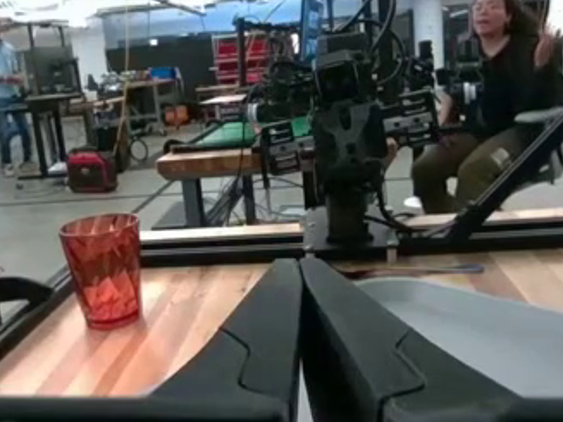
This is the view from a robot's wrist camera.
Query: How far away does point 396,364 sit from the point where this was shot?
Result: 6.7 cm
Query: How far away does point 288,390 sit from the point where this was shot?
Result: 6.1 cm
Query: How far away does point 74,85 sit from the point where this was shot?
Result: 571.6 cm
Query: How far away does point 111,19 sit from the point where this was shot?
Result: 567.1 cm
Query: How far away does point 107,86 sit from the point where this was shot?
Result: 573.5 cm
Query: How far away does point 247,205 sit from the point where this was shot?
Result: 287.1 cm
